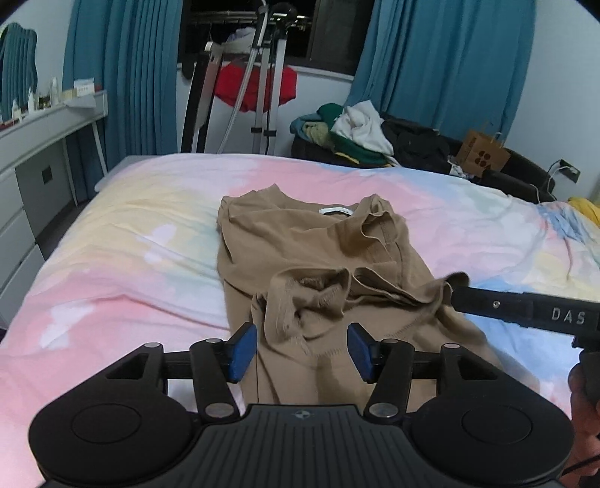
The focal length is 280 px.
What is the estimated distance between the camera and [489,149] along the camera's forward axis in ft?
4.59

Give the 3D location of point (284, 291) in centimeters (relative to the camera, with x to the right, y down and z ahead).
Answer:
(-1.7, 2.7, 23.6)

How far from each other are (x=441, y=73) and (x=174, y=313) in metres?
1.91

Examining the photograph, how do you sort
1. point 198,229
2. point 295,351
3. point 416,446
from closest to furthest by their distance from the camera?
point 416,446 < point 295,351 < point 198,229

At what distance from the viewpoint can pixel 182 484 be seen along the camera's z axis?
0.121 feet

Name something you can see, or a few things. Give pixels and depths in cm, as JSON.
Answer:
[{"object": "pastel bedspread", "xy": [112, 262], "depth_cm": 27.8}, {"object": "tan T-shirt", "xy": [300, 255], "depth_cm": 31.5}]

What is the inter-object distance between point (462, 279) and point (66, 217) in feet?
7.16

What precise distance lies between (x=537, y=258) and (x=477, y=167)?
1.29m

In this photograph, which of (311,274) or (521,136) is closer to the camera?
(311,274)

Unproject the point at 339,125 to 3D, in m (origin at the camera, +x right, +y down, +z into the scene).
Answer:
(0.163, -0.628, 1.196)

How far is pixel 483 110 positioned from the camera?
1.44 metres

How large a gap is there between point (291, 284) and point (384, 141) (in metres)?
1.12

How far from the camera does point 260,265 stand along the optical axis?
0.945 ft

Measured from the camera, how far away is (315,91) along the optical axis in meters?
1.50

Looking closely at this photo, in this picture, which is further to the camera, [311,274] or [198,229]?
[198,229]

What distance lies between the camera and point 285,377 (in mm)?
205

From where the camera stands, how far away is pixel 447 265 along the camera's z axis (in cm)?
38.8

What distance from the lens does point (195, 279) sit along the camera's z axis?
0.949 feet
